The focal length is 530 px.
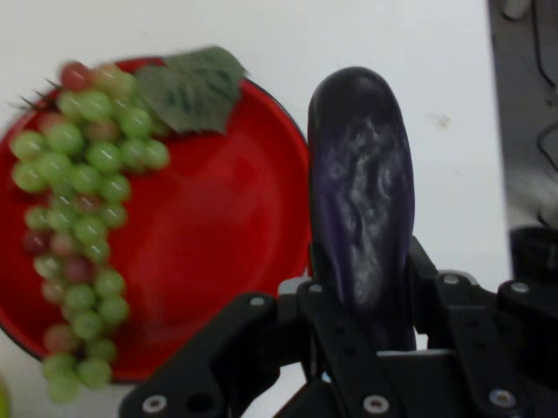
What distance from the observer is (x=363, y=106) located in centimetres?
18.1

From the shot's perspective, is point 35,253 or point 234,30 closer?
point 35,253

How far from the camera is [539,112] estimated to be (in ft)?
3.618

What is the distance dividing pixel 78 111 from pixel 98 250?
9.2 cm

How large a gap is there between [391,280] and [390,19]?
0.360m

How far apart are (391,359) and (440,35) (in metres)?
0.411

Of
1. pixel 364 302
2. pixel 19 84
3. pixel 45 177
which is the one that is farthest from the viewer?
pixel 19 84

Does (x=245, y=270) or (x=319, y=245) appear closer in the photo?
(x=319, y=245)

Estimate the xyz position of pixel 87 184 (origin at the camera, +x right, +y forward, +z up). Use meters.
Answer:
(-0.122, 0.338, 0.015)

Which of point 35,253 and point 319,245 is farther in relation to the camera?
point 35,253

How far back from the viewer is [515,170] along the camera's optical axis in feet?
3.475

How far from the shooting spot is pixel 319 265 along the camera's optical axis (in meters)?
0.176

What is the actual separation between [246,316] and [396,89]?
351mm

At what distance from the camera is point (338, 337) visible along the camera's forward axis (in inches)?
4.62

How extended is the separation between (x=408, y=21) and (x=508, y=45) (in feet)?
2.640

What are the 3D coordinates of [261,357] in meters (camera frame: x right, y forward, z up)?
(-0.005, 0.143, -0.040)

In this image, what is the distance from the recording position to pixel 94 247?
0.352 metres

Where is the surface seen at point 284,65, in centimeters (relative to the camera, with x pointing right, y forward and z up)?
(0.4, 44.9, 12.1)

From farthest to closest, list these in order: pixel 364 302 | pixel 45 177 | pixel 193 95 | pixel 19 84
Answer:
pixel 19 84 → pixel 193 95 → pixel 45 177 → pixel 364 302

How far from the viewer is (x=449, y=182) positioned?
1.386ft

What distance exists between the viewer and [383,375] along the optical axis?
4.01 inches

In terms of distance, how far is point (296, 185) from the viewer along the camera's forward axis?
1.297ft

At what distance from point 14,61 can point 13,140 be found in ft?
0.436
